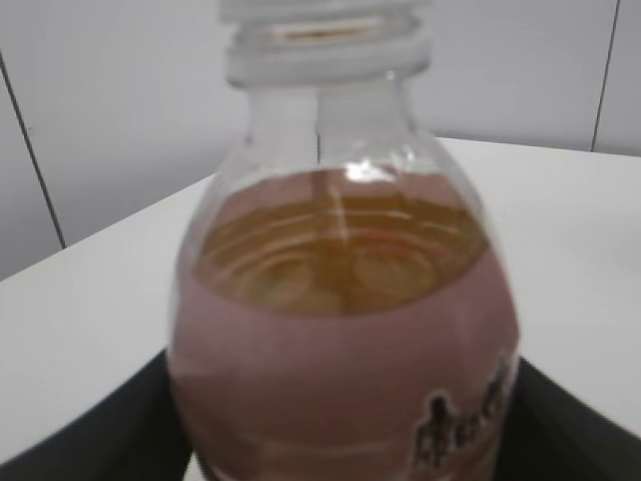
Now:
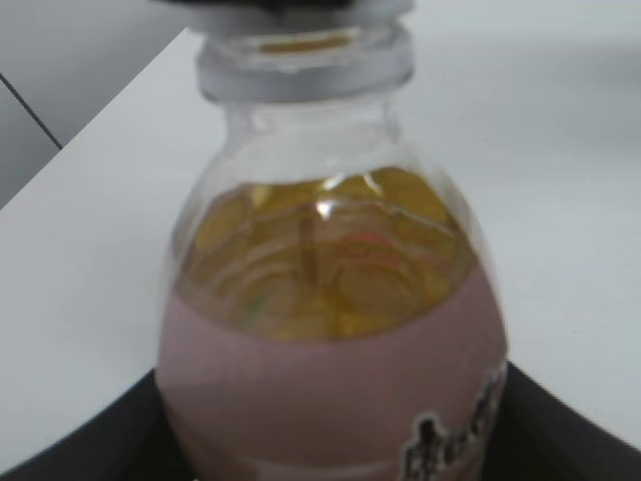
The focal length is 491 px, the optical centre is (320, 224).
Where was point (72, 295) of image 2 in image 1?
[10, 392]
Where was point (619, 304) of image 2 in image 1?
out of view
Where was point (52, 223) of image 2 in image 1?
[22, 314]
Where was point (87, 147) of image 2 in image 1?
[90, 250]
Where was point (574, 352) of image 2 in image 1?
out of view
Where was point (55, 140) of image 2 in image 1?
[62, 240]
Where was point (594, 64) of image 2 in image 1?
[611, 270]
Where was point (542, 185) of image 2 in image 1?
[557, 377]
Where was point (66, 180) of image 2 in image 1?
[56, 275]
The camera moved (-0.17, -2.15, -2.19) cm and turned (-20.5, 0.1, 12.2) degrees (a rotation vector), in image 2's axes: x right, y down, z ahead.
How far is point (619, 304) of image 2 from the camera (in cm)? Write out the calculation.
Match in image 1: out of view, so can't triangulate
Depth by eye ≈ 23.7 cm
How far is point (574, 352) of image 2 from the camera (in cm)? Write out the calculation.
Match in image 1: out of view, so can't triangulate
Depth by eye ≈ 22.7 cm
